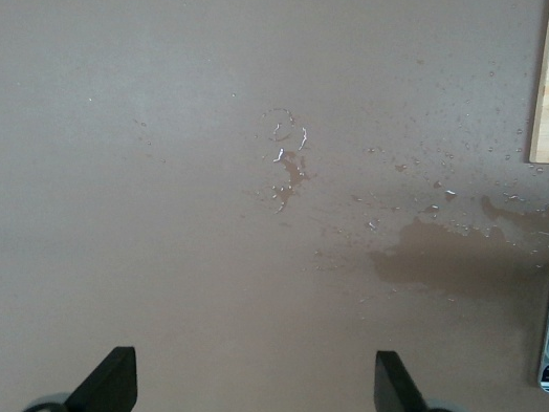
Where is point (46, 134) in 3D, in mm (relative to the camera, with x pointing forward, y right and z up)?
(585, -325, 101)

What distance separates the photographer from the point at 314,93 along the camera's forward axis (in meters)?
0.565

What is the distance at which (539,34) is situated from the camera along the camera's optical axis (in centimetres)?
54.4

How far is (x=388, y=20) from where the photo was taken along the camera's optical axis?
0.548m

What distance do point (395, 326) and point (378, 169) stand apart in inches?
9.58

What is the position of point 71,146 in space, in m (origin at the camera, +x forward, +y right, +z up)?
(0.586, -0.290, 0.085)

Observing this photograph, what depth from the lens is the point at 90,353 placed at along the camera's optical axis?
2.089 ft

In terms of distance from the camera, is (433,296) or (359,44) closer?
(359,44)

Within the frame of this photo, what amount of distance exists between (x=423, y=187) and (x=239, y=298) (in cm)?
31.8

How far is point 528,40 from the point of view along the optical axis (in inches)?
21.49

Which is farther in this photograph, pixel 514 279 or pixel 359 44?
pixel 514 279

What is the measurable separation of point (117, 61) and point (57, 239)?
0.276 metres

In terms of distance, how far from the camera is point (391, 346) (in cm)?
62.0

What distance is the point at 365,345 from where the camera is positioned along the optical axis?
0.621 m

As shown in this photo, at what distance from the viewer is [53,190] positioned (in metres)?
0.597

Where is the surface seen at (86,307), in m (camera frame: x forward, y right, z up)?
(0.624, -0.290, -0.157)

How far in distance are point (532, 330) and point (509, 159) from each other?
0.269 m

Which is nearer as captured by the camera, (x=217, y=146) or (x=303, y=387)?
(x=217, y=146)

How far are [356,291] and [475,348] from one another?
21.0cm

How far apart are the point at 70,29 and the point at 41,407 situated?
58.4 centimetres

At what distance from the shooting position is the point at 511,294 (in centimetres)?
60.1
